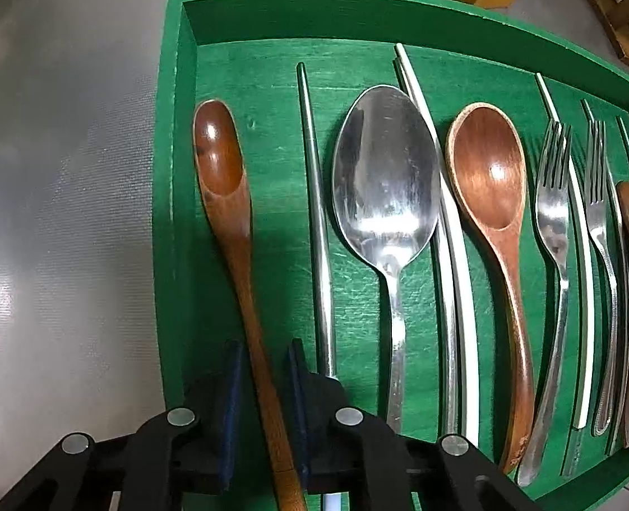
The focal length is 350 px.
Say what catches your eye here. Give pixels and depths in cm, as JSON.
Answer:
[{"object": "dark wooden spoon", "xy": [244, 279], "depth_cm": 12.3}]

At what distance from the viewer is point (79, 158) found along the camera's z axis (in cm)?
13.4

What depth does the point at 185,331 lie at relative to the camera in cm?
10.3

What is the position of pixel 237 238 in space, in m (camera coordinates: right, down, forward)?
(-0.027, -0.006, 0.122)

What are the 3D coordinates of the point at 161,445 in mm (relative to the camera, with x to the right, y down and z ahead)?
(-31, 40, 59)

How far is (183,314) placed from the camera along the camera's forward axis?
10.3 centimetres

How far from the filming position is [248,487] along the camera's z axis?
0.122 metres

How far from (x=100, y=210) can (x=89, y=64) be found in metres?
0.089

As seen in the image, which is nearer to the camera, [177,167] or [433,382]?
[177,167]

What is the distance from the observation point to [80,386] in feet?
0.419

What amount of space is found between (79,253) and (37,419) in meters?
0.097

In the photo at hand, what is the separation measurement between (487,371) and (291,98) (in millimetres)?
147

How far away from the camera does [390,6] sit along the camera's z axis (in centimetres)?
11.6

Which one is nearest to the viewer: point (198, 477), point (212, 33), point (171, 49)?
point (198, 477)

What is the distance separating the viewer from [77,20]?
0.450 ft

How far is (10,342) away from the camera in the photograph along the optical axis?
4.88 inches

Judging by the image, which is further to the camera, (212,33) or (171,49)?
(212,33)

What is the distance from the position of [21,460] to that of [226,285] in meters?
0.173
